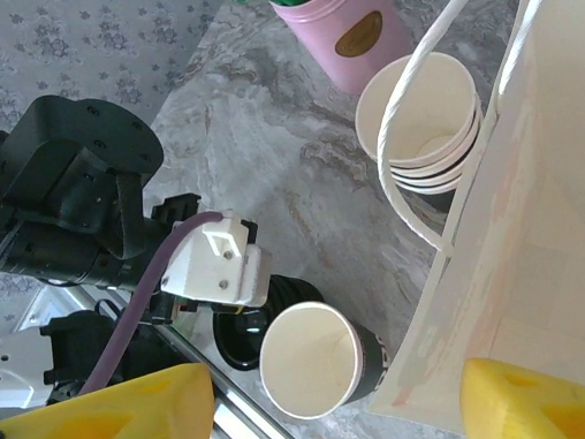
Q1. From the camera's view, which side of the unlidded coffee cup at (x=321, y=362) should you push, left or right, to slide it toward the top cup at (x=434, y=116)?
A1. Left.

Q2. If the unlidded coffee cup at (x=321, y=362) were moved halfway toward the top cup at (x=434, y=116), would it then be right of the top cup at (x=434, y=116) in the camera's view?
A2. No.

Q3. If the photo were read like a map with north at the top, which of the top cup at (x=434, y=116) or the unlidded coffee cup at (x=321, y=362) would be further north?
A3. The top cup.

